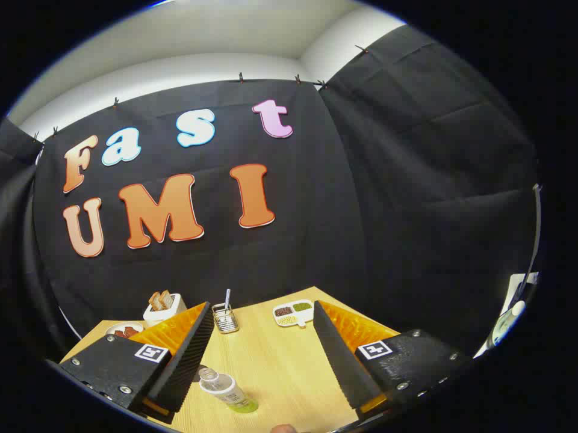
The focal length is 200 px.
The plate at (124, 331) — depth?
About 43.0 cm
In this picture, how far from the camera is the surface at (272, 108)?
About 92.0 cm
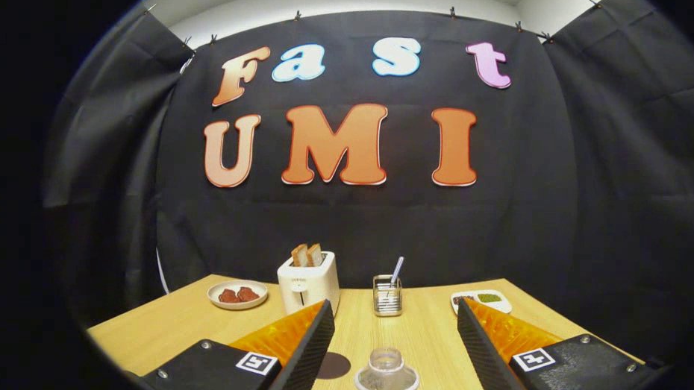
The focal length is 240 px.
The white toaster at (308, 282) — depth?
About 49.1 cm
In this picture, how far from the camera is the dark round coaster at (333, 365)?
About 33.8 cm
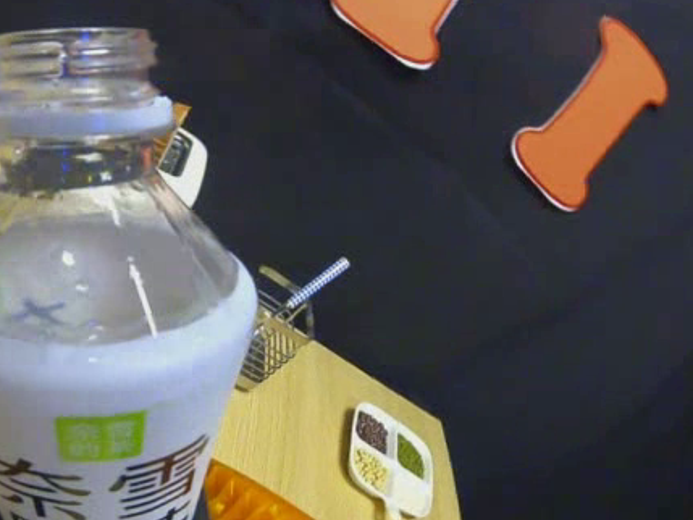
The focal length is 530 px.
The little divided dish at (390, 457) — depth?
About 59.3 cm
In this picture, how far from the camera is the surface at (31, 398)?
About 5.9 cm
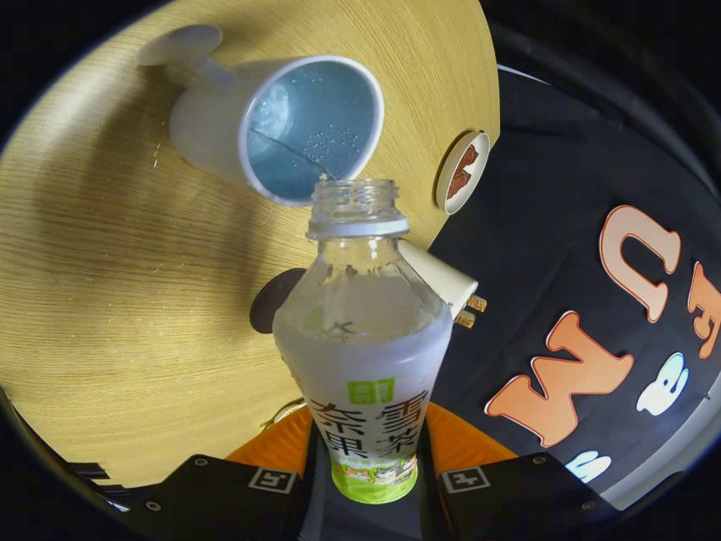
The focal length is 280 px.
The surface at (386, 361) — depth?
About 6.9 cm
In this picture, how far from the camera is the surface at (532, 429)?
About 48.2 cm
